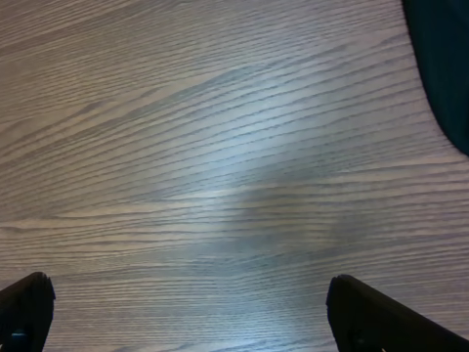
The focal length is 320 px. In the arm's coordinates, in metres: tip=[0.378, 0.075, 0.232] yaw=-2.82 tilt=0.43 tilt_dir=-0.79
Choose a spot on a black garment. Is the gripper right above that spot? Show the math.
Black garment: pixel (456, 25)
Going straight down, the gripper lands at: (236, 197)
Gap right in the picture ≈ 0.187 m
Gap up in the picture ≈ 0.155 m
Picture right, in the arm's axes = (cos(yaw), sin(yaw)) = (cos(-2.82), sin(-2.82)) = (-0.949, -0.316)
Picture up, in the arm's axes = (-sin(yaw), cos(yaw)) = (0.316, -0.949)
Move = gap right × picture right + gap up × picture up = 0.187 × (-0.949, -0.316) + 0.155 × (0.316, -0.949) = (-0.128, -0.206) m
New position = tip + move = (0.378, 0.075) + (-0.128, -0.206) = (0.250, -0.131) m
Distance to move = √((-0.128)² + (-0.206)²) = 0.243 m
Lined up (within 0.02 m)? 0.243 ≥ 0.02, so no
